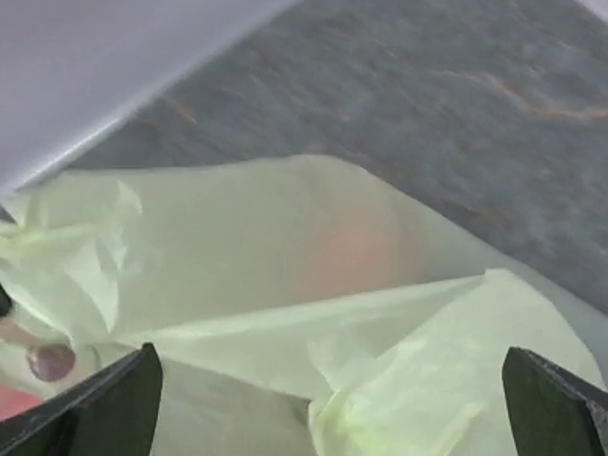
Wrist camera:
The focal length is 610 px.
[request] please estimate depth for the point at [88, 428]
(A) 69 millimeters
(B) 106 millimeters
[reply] (B)
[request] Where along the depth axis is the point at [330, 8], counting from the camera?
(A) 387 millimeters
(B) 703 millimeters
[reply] (B)
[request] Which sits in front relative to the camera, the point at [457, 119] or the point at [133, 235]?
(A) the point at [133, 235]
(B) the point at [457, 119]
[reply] (A)
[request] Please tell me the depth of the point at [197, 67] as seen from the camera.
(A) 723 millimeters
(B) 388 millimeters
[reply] (A)
